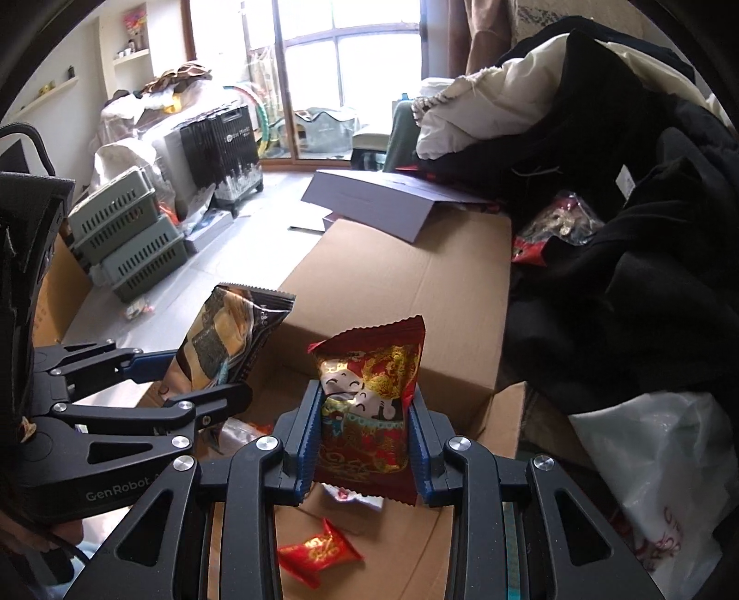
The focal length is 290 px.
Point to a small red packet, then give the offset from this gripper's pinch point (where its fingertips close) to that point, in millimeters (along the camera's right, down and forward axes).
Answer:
[319, 552], offset (-37, 151, 37)

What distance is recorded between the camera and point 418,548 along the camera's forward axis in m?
0.186

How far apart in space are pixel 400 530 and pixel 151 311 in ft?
4.194

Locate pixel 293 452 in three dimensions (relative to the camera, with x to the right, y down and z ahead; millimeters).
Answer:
(-20, 39, 73)

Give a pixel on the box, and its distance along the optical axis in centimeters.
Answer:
(499,416), 17.7 centimeters

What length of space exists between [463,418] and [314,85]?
309.1 centimetres

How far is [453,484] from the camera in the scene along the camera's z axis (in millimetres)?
64

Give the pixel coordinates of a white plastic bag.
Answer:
(656, 462)

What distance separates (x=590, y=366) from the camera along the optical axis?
0.604ft

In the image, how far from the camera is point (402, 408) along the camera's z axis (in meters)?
0.103

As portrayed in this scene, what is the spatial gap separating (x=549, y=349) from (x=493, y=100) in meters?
0.336

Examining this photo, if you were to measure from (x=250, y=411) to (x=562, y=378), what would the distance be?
1.047 ft

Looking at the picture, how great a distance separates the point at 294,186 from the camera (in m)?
1.698

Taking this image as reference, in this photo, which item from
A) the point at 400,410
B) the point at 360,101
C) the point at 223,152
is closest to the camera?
the point at 400,410

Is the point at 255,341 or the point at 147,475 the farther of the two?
the point at 255,341

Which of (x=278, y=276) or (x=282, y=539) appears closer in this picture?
(x=282, y=539)

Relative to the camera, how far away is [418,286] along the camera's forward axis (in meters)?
0.270

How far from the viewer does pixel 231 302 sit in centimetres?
16.0

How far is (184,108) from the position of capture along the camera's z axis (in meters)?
1.326

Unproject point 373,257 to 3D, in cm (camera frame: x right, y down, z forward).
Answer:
(1.0, -6.3, 30.2)
